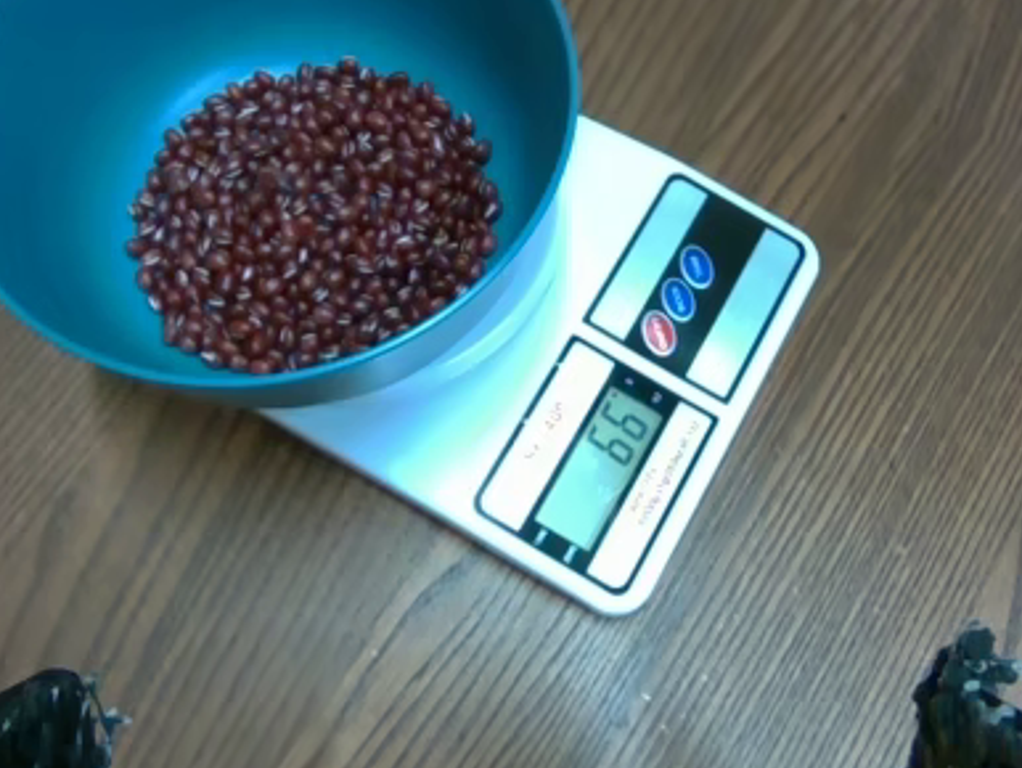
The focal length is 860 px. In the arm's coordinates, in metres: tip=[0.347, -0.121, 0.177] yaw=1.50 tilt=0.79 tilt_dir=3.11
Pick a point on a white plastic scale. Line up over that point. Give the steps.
White plastic scale: at (552, 438)
Going straight down, the gripper lands at: (534, 721)
Gap right in the picture ≈ 0.006 m
Gap up in the picture ≈ 0.087 m
Picture right, in the arm's axes = (cos(yaw), sin(yaw)) = (cos(1.50), sin(1.50)) = (0.071, 0.997)
Picture up, in the arm's axes = (-sin(yaw), cos(yaw)) = (-0.997, 0.071)
Move = gap right · picture right + gap up · picture up = 0.006 · (0.071, 0.997) + 0.087 · (-0.997, 0.071) = (-0.086, 0.012) m
New position = tip + move = (0.347, -0.121) + (-0.086, 0.012) = (0.261, -0.109) m
Length of the move = √((-0.086)² + 0.012²) = 0.087 m
Lined up before moving (within 0.02 m)? 0.087 ≥ 0.02, so no
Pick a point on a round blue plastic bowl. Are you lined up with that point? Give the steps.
Round blue plastic bowl: at (123, 22)
Going straight down, the gripper lands at: (534, 721)
Gap right in the picture ≈ -0.127 m
Gap up in the picture ≈ 0.205 m
Picture right, in the arm's axes = (cos(yaw), sin(yaw)) = (cos(1.50), sin(1.50)) = (0.071, 0.997)
Picture up, in the arm's axes = (-sin(yaw), cos(yaw)) = (-0.997, 0.071)
Move = gap right · picture right + gap up · picture up = -0.127 · (0.071, 0.997) + 0.205 · (-0.997, 0.071) = (-0.213, -0.112) m
New position = tip + move = (0.347, -0.121) + (-0.213, -0.112) = (0.134, -0.233) m
Length of the move = √((-0.213)² + (-0.112)²) = 0.241 m
Lined up (within 0.02 m)? 0.241 ≥ 0.02, so no
